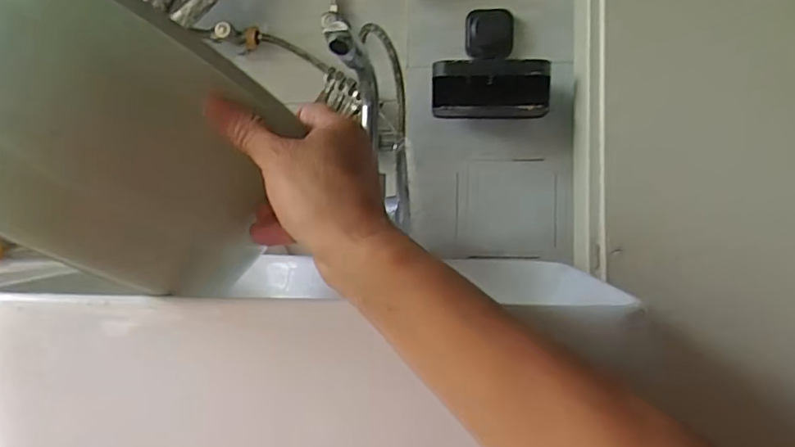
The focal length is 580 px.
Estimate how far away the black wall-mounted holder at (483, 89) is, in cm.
68.4
